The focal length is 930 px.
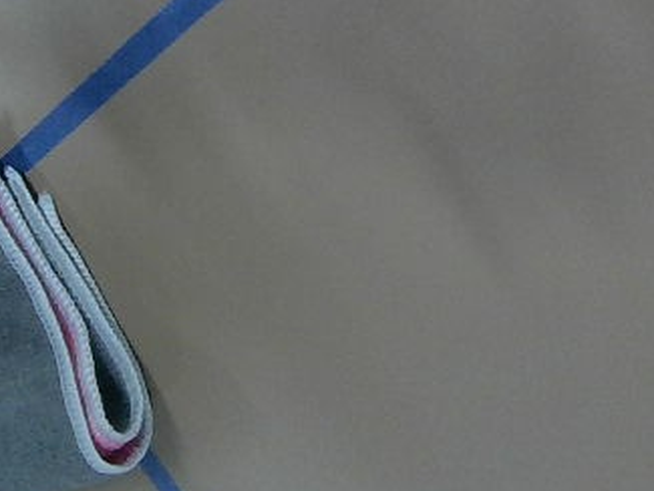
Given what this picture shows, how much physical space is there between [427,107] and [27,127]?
14.5cm

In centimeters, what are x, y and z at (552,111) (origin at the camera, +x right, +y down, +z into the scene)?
(5.9, -3.5, 24.4)

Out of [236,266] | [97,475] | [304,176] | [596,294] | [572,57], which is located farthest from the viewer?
[97,475]

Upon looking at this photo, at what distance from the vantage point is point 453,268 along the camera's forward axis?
0.274m

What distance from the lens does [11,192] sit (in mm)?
324

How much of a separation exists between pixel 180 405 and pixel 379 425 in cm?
7.6

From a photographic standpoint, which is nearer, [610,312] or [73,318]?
[610,312]

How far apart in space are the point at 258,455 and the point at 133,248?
0.277ft

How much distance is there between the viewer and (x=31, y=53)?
304 mm

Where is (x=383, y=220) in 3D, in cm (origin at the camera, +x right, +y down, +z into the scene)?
(1.7, -0.8, 27.7)

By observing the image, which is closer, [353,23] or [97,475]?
[353,23]

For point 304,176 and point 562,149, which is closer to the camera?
point 562,149

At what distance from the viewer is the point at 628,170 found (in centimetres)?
24.3

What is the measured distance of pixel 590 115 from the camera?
0.241 m

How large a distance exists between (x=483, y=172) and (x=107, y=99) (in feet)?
0.411

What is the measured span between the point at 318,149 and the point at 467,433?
9.9cm

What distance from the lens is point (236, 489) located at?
1.122 ft

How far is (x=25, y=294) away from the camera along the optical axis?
32.5 cm

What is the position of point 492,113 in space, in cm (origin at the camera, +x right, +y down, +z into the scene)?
(4.5, -3.6, 25.1)

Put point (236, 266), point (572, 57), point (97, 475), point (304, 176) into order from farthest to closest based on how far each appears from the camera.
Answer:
1. point (97, 475)
2. point (236, 266)
3. point (304, 176)
4. point (572, 57)

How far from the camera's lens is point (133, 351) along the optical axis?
337 mm

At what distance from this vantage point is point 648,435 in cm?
27.1

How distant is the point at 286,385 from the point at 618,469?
0.105 meters
